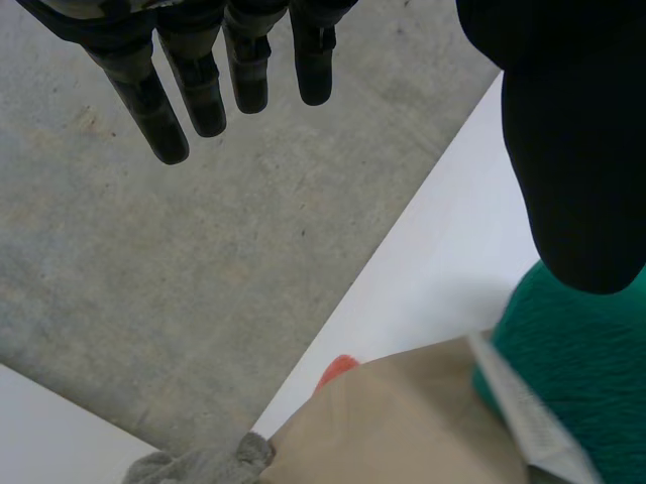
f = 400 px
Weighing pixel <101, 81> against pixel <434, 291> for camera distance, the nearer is pixel <434, 291>.
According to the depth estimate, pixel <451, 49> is 22 inches from the camera.
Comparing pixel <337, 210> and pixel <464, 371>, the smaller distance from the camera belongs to pixel <464, 371>.
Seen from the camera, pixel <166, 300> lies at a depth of 21 inches.
